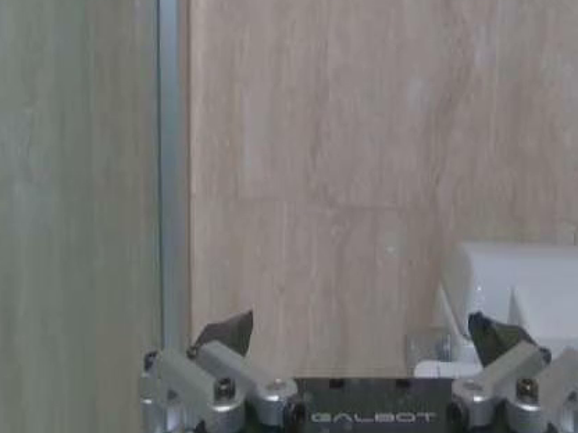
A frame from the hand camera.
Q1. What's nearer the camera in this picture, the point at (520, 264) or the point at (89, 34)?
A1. The point at (520, 264).

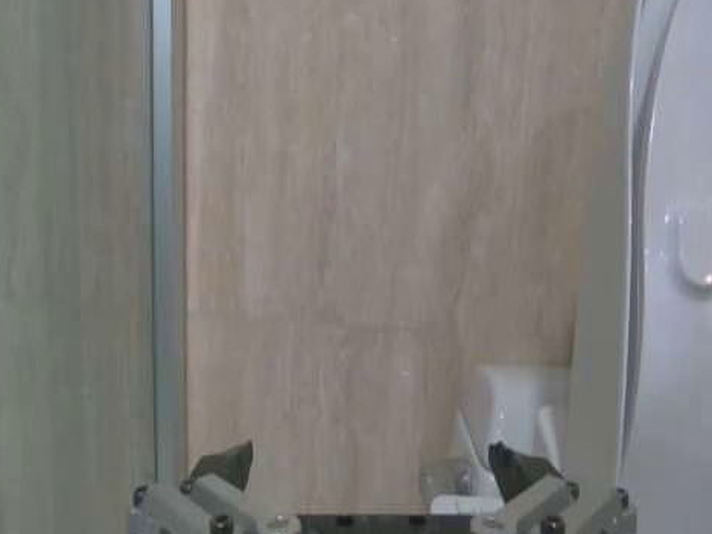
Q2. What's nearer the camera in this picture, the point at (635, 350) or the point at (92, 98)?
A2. The point at (635, 350).

